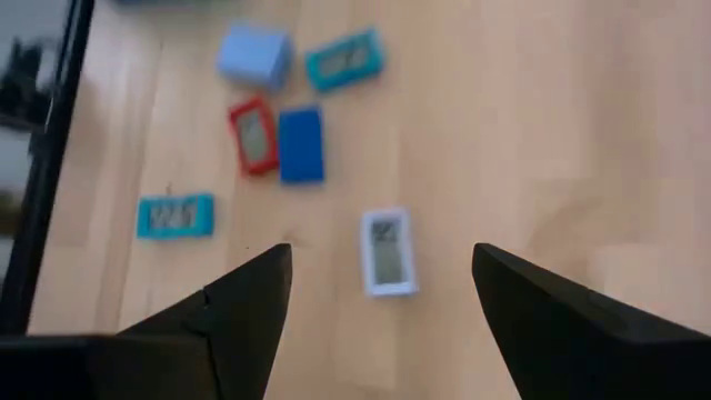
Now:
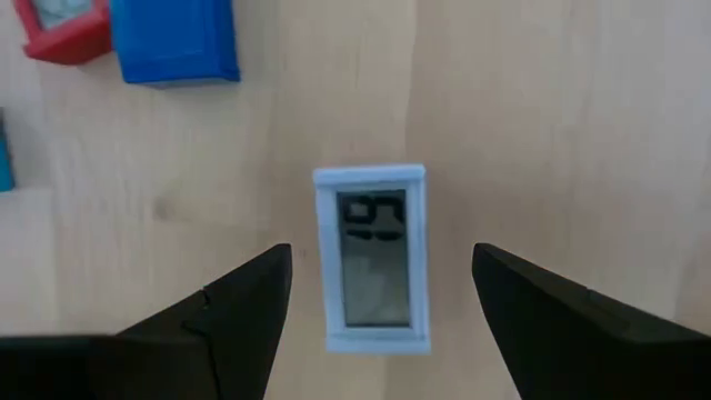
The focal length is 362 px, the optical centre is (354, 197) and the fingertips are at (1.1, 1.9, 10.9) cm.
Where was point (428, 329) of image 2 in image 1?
[412, 283]
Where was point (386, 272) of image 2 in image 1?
[391, 257]
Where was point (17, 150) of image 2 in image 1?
[216, 215]
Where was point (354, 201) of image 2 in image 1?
[378, 224]
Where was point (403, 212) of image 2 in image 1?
[397, 229]
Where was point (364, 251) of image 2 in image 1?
[382, 247]
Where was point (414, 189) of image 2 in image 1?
[403, 218]
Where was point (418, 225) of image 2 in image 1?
[405, 234]
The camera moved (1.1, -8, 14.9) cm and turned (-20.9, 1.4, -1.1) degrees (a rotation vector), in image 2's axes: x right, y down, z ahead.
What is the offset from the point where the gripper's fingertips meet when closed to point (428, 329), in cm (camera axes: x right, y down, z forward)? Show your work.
Same point in image 1: (412, 283)
Lens distortion: small
Corrected for the turn = (412, 283) rotated by (20.9, -1.4, 1.1) degrees = (401, 150)
Shift in y = 150 - 329 = -179 px
Pixels from centre = 150 - 197 = -47 px
Depth = (focal length * move down - pixels from centre * move ahead) / shift = (362 * (-8) - (-47) * 14.9) / (-179) = (-2896 - (-700.3)) / (-179) = -2195.7 / (-179) = 12.3 cm
Right of the camera = (x - centre x) * depth / focal length = (428 - 354) * 12.3 / 362 = 2.5 cm
Down from the camera = (y - centre y) * depth / focal length = (329 - 197) * 12.3 / 362 = 4.5 cm
Offset = (right, down, depth) - fingertips = (2.5, 4.5, 12.3) - (1.1, 1.9, 10.9) = (1.4, 2.6, 1.4) cm
If I closed now, would that point be between the fingertips? no
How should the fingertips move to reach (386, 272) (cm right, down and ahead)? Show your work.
Same point in image 1: (391, 257)
Lens distortion: small
Corrected for the turn = (391, 257) rotated by (20.9, -1.4, 1.1) degrees = (382, 124)
Shift in y = 124 - 272 = -148 px
Pixels from centre = 124 - 197 = -73 px
Depth = (focal length * move down - pixels from centre * move ahead) / shift = (362 * (-8) - (-73) * 14.9) / (-148) = (-2896 - (-1087.7)) / (-148) = -1808.3 / (-148) = 12.2 cm
Right of the camera = (x - centre x) * depth / focal length = (386 - 354) * 12.2 / 362 = 1.1 cm
Down from the camera = (y - centre y) * depth / focal length = (272 - 197) * 12.2 / 362 = 2.5 cm
Offset = (right, down, depth) - fingertips = (1.1, 2.5, 12.2) - (1.1, 1.9, 10.9) = (0.0, 0.6, 1.3) cm
If I closed now, would that point be between the fingertips? maybe
